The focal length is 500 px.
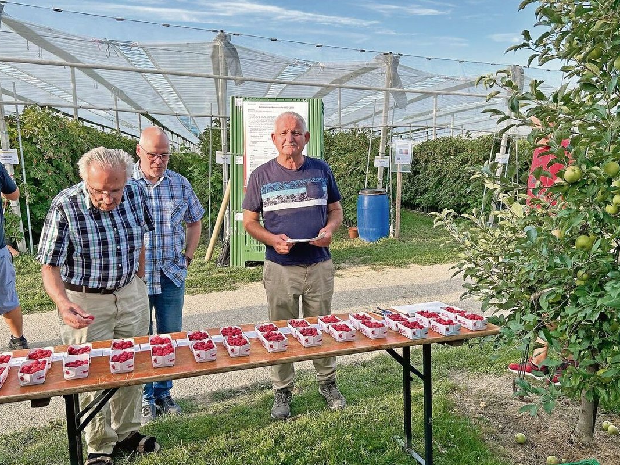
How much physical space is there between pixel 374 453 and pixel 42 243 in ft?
6.85

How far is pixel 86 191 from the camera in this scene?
2.63 metres

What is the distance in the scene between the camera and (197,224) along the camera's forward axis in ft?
12.3

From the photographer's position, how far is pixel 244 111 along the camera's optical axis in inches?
285

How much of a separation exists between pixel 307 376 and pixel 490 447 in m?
1.61

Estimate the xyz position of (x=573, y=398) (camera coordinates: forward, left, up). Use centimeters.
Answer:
(208, -111, -70)

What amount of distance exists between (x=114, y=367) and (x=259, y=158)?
17.5 ft

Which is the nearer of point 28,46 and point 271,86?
point 28,46

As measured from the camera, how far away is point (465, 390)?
3.52 m

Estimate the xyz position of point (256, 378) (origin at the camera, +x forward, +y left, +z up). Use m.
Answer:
(4.09, 0.43, -1.18)

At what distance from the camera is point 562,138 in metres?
1.71

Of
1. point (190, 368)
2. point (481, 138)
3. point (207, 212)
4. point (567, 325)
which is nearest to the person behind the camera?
point (567, 325)

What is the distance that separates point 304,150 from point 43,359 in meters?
5.40

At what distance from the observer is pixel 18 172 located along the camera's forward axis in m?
8.22

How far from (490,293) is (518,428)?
40.8 inches

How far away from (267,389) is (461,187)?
10.3 metres

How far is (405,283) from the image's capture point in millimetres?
7034

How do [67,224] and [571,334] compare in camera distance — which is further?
[67,224]

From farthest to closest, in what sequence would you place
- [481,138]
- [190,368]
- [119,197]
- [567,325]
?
[481,138]
[119,197]
[190,368]
[567,325]

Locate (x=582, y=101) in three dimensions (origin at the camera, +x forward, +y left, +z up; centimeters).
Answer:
(201, -111, 53)

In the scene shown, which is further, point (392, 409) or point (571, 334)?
point (392, 409)

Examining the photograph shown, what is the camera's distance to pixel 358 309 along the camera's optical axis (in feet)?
19.0

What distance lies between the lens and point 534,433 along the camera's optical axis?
287 centimetres
